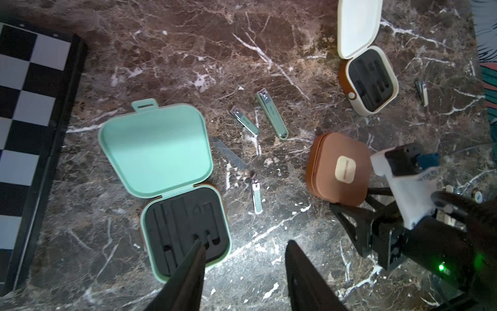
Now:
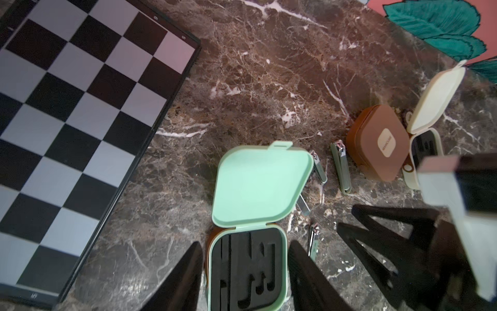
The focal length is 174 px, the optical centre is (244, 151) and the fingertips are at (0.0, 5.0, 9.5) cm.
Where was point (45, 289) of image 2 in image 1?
out of view
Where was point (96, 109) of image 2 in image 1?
out of view
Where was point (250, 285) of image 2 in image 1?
[194, 244]
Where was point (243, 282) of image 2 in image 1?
[187, 242]
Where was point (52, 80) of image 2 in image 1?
out of view
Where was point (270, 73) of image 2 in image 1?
[170, 43]
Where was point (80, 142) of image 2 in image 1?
out of view
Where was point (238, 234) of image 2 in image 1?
[168, 201]
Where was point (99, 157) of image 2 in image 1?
[6, 165]
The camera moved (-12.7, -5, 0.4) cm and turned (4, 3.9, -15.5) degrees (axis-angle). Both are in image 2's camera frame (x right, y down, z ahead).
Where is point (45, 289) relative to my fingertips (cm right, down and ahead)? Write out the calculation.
In image 1: out of view, so can't triangulate
Depth by eye ≈ 14.9 cm
Right of the camera ≈ -17.0 cm
Down from the camera ≈ 11.1 cm
Offset = (right, down, depth) − fingertips = (-17.0, 11.1, 14.9) − (0.0, 5.0, 9.5) = (-17.0, 6.1, 5.4) cm
Between the fingers? no
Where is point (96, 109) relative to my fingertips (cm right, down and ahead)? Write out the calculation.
In image 1: out of view, so can't triangulate
Depth by eye ≈ 16.7 cm
Right of the camera ≈ -14.2 cm
Down from the camera ≈ -3.7 cm
Offset = (right, down, depth) − fingertips = (-14.2, -3.7, 16.7) − (0.0, 5.0, 9.5) = (-14.2, -8.7, 7.2) cm
Between the fingers? no
